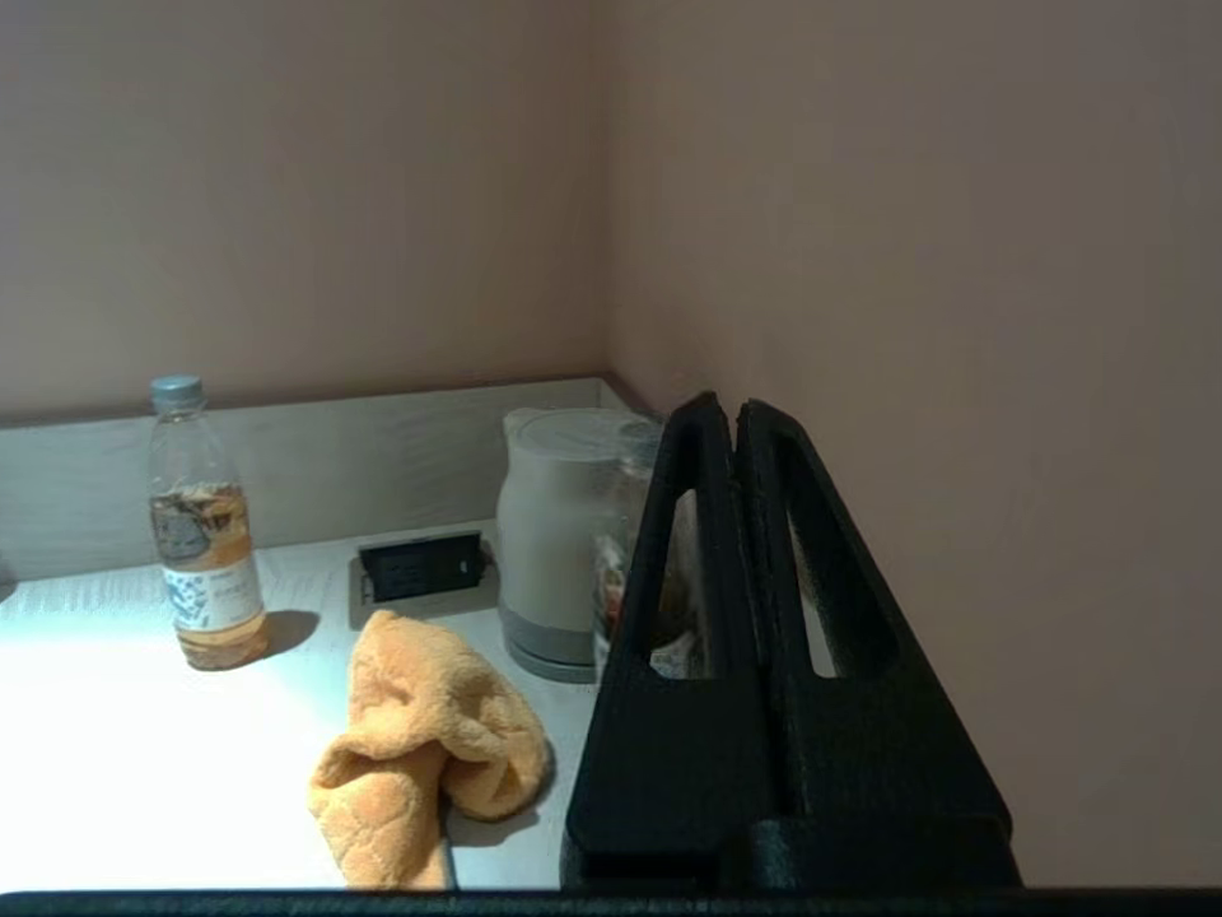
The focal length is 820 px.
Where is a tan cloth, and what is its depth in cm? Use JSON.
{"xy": [447, 734], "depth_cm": 46.8}
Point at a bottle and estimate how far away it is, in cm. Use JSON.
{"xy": [197, 501], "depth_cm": 60.4}
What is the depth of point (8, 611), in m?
0.72
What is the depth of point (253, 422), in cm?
78.1
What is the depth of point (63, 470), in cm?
74.1
